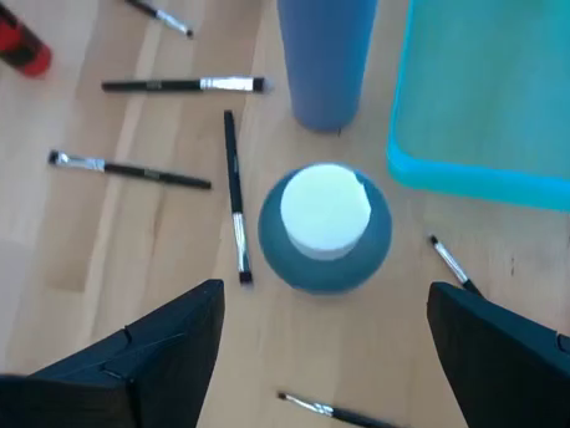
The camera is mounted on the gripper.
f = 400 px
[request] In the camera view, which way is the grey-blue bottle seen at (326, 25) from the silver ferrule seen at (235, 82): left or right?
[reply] right
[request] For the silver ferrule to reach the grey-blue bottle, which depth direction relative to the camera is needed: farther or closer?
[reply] closer
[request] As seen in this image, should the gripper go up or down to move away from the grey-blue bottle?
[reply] down
